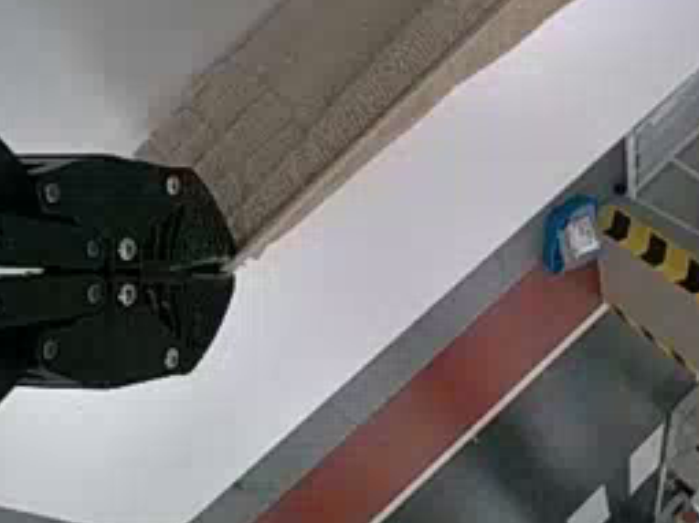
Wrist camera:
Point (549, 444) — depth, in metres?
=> 4.062
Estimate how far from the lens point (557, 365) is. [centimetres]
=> 323.6
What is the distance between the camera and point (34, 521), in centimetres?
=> 168.2
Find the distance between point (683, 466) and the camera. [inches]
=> 291.7
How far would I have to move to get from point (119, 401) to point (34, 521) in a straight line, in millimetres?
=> 1466
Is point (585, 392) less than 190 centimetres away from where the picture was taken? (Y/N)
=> N
